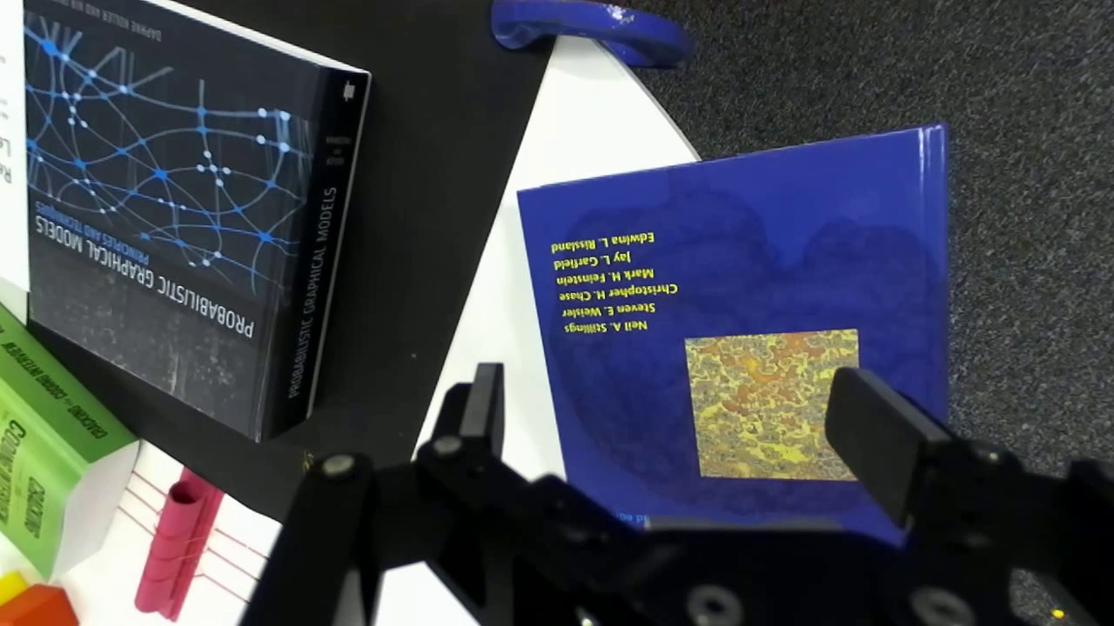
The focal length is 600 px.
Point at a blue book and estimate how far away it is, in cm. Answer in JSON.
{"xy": [741, 286], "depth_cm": 27.0}
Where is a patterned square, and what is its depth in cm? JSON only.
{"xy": [774, 408], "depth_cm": 27.9}
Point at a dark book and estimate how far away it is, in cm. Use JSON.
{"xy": [175, 200], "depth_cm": 35.1}
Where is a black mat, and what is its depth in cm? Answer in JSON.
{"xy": [427, 261], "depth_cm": 36.3}
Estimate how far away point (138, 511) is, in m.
0.543
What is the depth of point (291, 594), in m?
0.077
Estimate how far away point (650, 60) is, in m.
0.319
